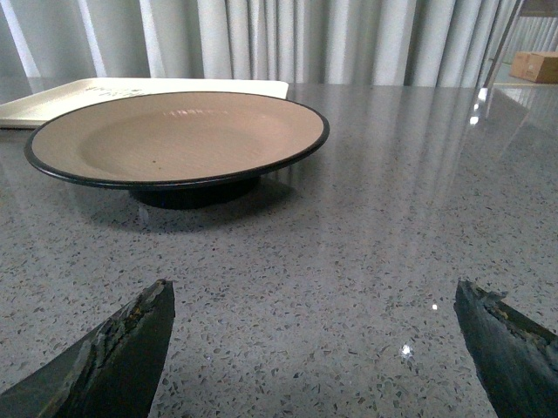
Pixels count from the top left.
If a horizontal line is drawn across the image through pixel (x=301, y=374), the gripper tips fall above it.
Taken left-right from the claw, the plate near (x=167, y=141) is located 113 mm to the left.
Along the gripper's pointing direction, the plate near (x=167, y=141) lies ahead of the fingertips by 239 mm.
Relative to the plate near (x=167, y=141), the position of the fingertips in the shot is lower.
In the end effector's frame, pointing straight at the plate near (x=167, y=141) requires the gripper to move down.
